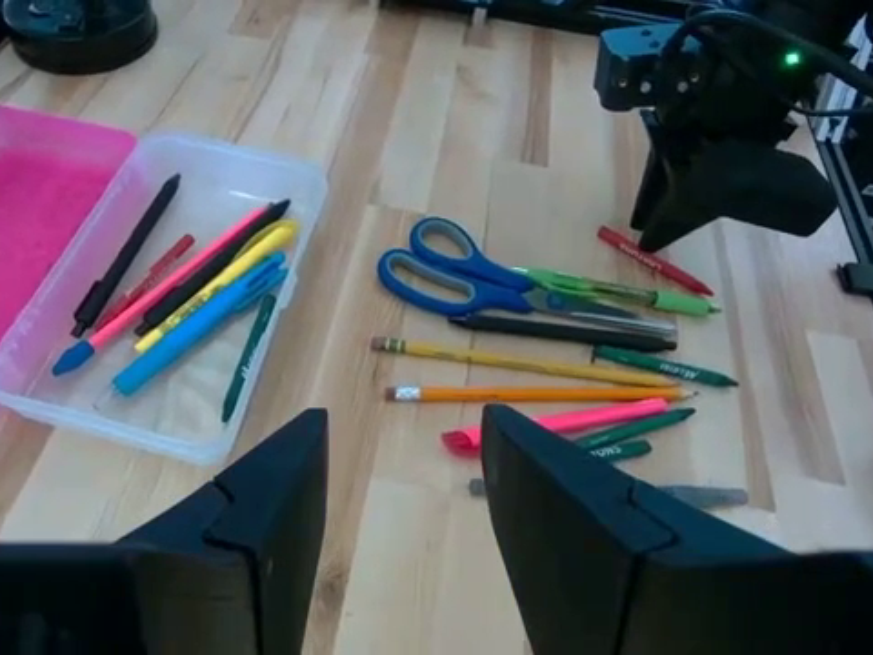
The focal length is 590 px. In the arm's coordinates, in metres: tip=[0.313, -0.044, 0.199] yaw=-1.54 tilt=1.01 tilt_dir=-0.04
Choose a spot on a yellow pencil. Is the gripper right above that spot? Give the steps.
Yellow pencil: pixel (417, 348)
Spot straight below the gripper: (335, 643)
Error right in the picture ≈ 0.046 m
Error up in the picture ≈ 0.161 m
Picture right, in the arm's axes = (cos(yaw), sin(yaw)) = (cos(-1.54), sin(-1.54)) = (0.031, -1.000)
Picture up, in the arm's axes = (-sin(yaw), cos(yaw)) = (1.000, 0.031)
Move = error right · picture right + error up · picture up = 0.046 · (0.031, -1.000) + 0.161 · (1.000, 0.031) = (0.162, -0.041) m
Target = tip + move = (0.313, -0.044) + (0.162, -0.041) = (0.475, -0.085) m
Length of the move = √(0.162² + (-0.041)²) = 0.167 m
Lined up (within 0.02 m)? 0.167 ≥ 0.02, so no
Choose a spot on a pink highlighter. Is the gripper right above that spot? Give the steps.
Pink highlighter: pixel (462, 439)
Spot straight below the gripper: (335, 643)
Error right in the picture ≈ 0.068 m
Error up in the picture ≈ 0.101 m
Picture right, in the arm's axes = (cos(yaw), sin(yaw)) = (cos(-1.54), sin(-1.54)) = (0.031, -1.000)
Picture up, in the arm's axes = (-sin(yaw), cos(yaw)) = (1.000, 0.031)
Move = error right · picture right + error up · picture up = 0.068 · (0.031, -1.000) + 0.101 · (1.000, 0.031) = (0.103, -0.065) m
Target = tip + move = (0.313, -0.044) + (0.103, -0.065) = (0.416, -0.109) m
Length of the move = √(0.103² + (-0.065)²) = 0.122 m
Lined up (within 0.02 m)? 0.122 ≥ 0.02, so no
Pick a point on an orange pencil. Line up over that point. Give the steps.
Orange pencil: pixel (406, 393)
Spot straight below the gripper: (335, 643)
Error right in the picture ≈ 0.038 m
Error up in the picture ≈ 0.130 m
Picture right, in the arm's axes = (cos(yaw), sin(yaw)) = (cos(-1.54), sin(-1.54)) = (0.031, -1.000)
Picture up, in the arm's axes = (-sin(yaw), cos(yaw)) = (1.000, 0.031)
Move = error right · picture right + error up · picture up = 0.038 · (0.031, -1.000) + 0.130 · (1.000, 0.031) = (0.131, -0.034) m
Target = tip + move = (0.313, -0.044) + (0.131, -0.034) = (0.444, -0.078) m
Length of the move = √(0.131² + (-0.034)²) = 0.135 m
Lined up to begin with (within 0.02 m)? 0.135 ≥ 0.02, so no
